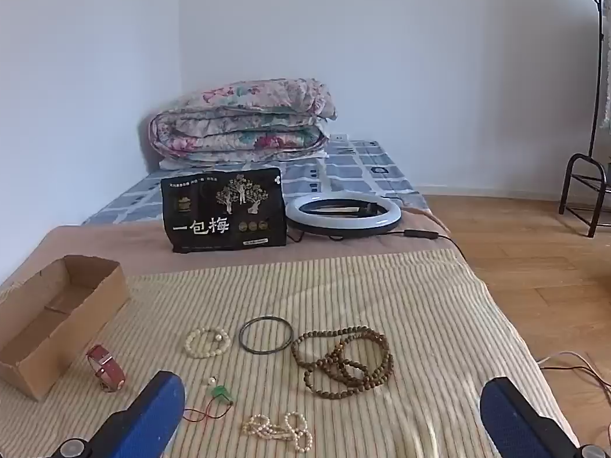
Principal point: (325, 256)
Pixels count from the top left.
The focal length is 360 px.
**x, y, z in cm of the red-strap watch relative to the camera (x forward, y left, z up)?**
(33.6, 24.4, -11.9)

